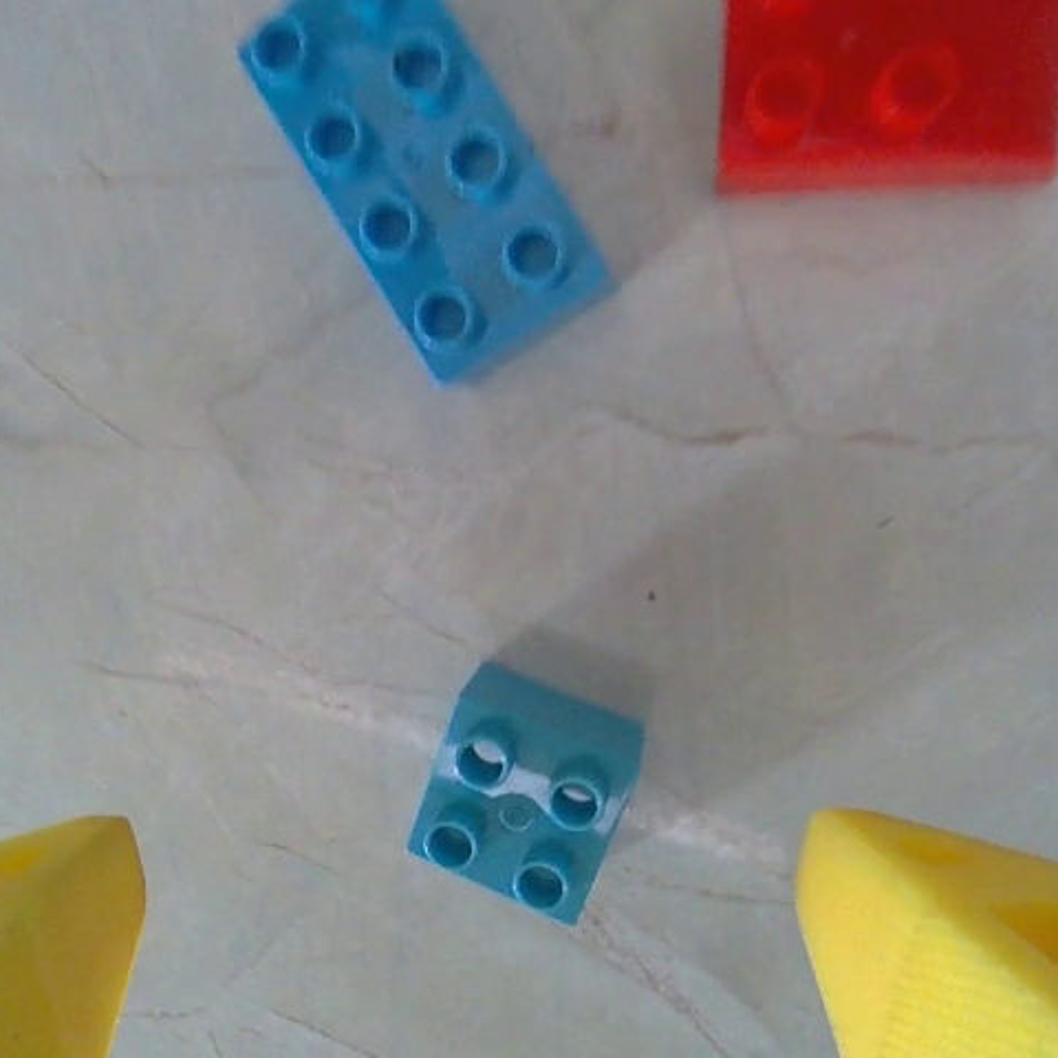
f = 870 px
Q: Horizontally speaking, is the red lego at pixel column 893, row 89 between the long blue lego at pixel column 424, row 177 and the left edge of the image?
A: no
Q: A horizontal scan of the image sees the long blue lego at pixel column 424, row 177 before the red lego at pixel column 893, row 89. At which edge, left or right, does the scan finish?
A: right
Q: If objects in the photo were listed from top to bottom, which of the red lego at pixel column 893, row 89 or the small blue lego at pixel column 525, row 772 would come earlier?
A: the red lego
